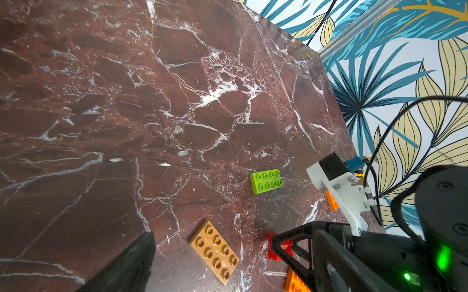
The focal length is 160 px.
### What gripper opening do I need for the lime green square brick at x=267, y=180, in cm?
My estimate is 3.1cm.

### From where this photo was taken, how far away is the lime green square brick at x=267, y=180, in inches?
Somewhere near 11.0in.

